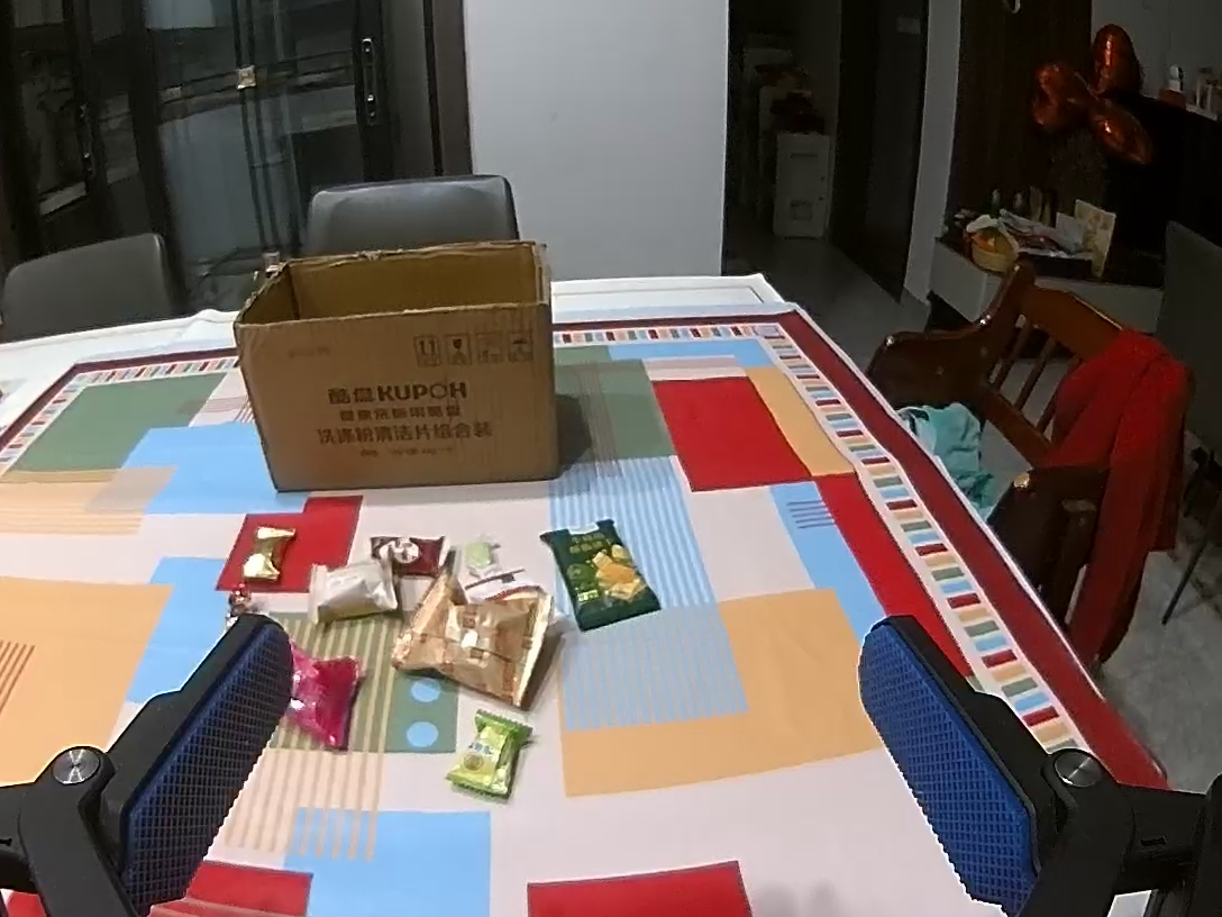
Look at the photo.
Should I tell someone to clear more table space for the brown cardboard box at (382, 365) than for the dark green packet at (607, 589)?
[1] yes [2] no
[1]
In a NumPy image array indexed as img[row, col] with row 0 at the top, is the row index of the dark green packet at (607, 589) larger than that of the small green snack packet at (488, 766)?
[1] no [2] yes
[1]
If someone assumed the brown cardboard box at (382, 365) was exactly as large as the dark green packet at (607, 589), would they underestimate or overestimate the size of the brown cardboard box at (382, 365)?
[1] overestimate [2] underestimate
[2]
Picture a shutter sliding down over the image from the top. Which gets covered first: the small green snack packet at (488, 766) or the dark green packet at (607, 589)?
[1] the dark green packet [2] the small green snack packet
[1]
